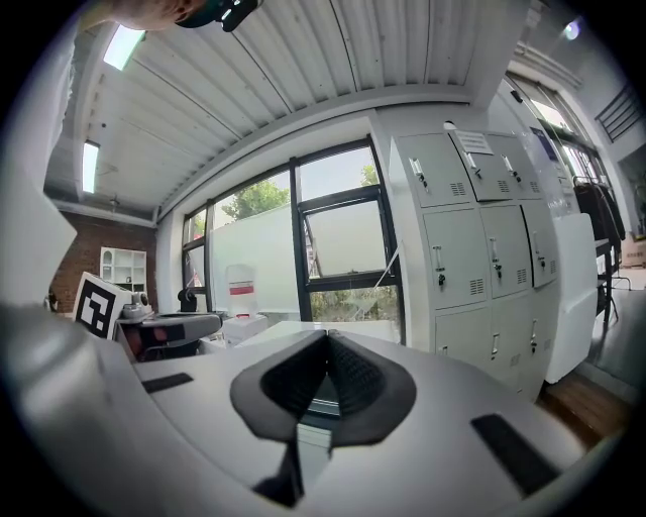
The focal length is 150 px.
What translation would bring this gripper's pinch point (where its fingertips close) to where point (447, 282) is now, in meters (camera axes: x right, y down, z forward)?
(0.526, 0.055, 0.438)

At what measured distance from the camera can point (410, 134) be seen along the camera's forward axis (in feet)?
2.05

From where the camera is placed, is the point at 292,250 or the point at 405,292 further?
the point at 292,250

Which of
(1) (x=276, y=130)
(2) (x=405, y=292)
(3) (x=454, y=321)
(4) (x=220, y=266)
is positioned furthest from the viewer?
(4) (x=220, y=266)

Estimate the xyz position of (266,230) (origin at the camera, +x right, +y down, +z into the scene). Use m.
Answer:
(-0.739, -0.331, 1.863)

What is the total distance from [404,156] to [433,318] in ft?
2.54

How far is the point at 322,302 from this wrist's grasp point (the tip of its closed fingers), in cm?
152.9

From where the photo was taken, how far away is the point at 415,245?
0.70 meters

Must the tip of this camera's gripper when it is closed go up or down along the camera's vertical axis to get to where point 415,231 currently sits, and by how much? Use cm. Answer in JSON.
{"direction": "up", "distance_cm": 17.2}

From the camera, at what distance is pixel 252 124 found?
1418mm

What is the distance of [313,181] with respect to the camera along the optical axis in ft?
5.64

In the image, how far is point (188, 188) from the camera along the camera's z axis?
6.500 feet

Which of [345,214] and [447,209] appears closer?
[447,209]

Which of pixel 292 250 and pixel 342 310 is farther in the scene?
pixel 292 250

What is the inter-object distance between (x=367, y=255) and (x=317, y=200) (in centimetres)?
78.8

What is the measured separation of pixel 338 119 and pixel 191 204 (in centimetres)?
292.5

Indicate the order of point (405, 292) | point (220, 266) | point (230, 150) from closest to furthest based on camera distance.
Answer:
1. point (405, 292)
2. point (230, 150)
3. point (220, 266)

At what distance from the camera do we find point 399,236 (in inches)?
44.04

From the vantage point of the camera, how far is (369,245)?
4.924 ft

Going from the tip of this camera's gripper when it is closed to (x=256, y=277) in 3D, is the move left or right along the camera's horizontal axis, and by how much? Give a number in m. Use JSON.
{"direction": "left", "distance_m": 0.613}

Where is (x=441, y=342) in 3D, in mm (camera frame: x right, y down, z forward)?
(514, 380, 527)

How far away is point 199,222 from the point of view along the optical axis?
2462mm

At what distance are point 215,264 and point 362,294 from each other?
2.29 m

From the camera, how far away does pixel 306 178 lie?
1.75 meters

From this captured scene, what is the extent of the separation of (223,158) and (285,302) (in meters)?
2.12

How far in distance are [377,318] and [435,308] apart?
3.095ft

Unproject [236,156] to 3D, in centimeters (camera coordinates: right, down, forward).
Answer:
(-116.3, -132.7, 163.7)
